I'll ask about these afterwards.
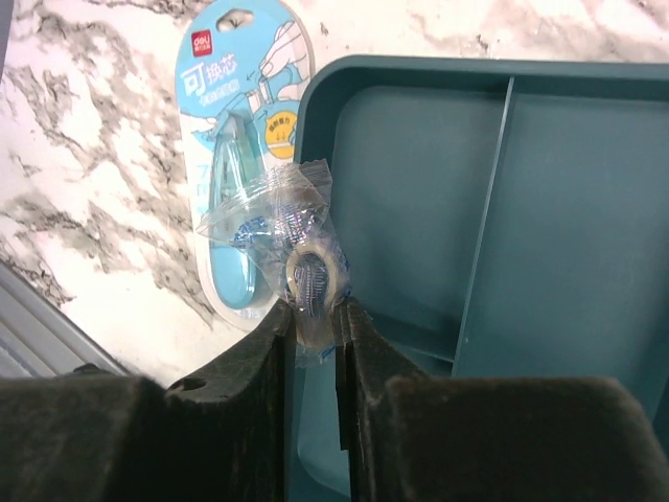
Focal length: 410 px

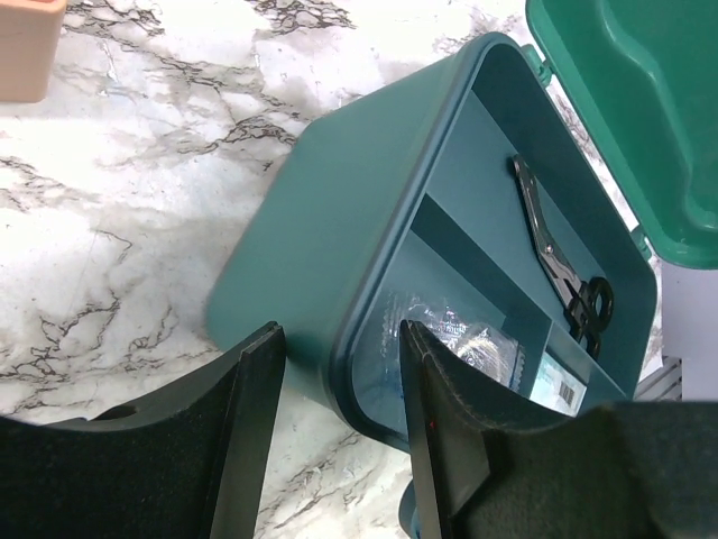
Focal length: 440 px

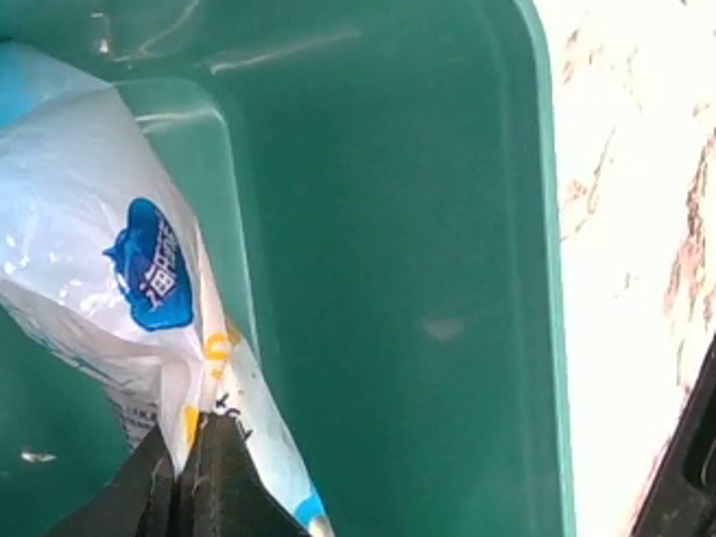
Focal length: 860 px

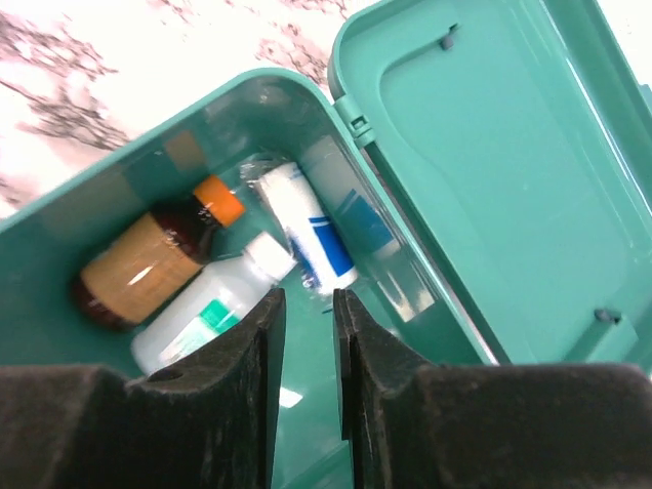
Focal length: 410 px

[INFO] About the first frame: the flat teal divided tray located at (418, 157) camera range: 17.2cm
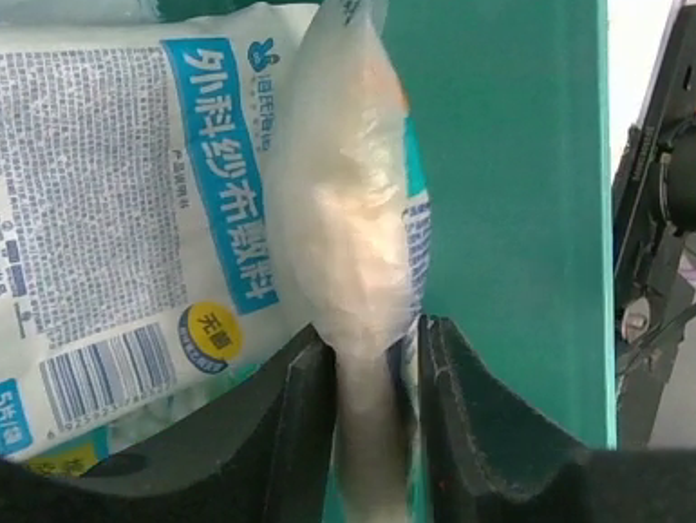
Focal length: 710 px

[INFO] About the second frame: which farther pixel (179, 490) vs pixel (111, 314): pixel (111, 314)
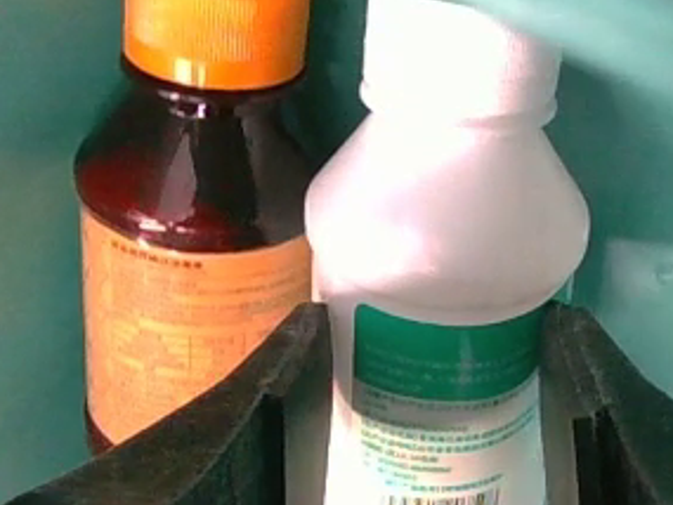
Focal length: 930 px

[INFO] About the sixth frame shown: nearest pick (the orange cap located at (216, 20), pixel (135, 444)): pixel (135, 444)
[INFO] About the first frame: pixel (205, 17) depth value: 20.8cm
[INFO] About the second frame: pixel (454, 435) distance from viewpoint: 7.2cm
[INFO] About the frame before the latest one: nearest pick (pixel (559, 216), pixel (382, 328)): pixel (382, 328)
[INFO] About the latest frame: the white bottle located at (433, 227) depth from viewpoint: 13.4cm
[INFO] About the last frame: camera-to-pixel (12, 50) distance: 14.4cm
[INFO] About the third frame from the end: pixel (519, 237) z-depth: 20.7cm
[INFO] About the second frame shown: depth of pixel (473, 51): 15.8cm
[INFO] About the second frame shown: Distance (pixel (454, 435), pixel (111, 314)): 18.3cm
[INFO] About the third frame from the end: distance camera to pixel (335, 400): 27.9cm
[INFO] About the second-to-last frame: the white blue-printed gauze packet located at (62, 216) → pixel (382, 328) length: 7.4cm
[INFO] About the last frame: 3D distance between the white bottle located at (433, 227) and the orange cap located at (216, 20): 4.5cm
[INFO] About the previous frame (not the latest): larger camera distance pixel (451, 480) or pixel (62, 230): pixel (62, 230)
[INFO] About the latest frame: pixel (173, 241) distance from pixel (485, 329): 5.3cm
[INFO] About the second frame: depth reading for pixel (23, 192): 17.8cm
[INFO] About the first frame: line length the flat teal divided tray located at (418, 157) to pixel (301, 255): 6.6cm
